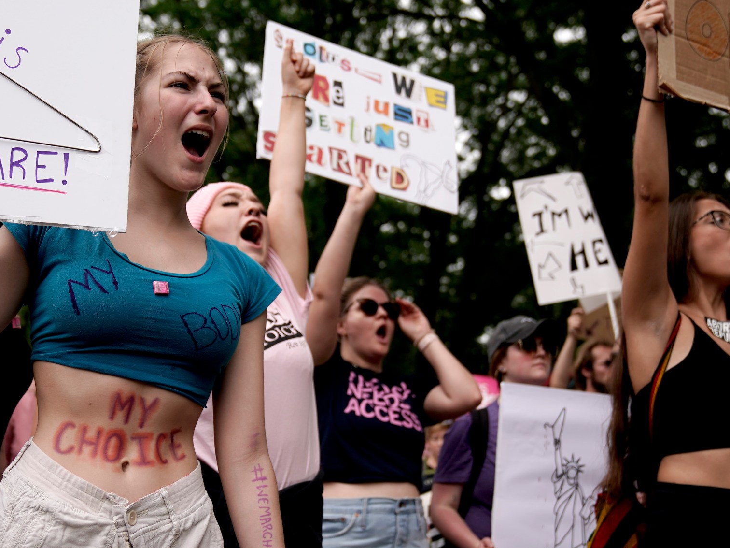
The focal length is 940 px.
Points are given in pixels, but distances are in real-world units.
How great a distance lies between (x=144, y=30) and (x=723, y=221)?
11.1m

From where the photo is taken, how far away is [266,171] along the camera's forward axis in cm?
1409

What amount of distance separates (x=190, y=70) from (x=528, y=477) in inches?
121

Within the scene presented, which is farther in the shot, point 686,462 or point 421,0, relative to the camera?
point 421,0

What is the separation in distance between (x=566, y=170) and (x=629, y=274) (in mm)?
10252

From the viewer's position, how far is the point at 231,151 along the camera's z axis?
1490 cm

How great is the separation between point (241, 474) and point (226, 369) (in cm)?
23

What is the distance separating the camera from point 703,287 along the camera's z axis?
337cm

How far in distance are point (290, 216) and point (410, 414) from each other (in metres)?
1.68

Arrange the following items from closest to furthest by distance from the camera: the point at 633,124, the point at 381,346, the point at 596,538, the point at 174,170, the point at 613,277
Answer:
the point at 174,170, the point at 596,538, the point at 381,346, the point at 613,277, the point at 633,124

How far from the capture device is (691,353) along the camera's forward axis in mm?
3075

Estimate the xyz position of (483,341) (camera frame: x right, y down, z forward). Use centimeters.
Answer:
(205, 119, 1656)

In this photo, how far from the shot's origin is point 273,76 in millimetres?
4533

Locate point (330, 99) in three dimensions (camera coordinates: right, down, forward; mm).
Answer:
(-183, -909, 4908)

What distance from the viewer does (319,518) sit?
295cm

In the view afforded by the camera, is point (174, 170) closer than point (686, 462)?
Yes

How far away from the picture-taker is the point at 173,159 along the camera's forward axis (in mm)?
2046

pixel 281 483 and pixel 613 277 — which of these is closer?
pixel 281 483

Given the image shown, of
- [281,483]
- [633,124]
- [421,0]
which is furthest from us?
[421,0]

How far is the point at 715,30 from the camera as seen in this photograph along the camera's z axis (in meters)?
3.37

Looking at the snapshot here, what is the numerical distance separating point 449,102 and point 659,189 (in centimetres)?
258

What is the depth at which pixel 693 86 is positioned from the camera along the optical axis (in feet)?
10.4

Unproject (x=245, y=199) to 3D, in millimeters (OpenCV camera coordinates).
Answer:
(-432, -268, 3350)
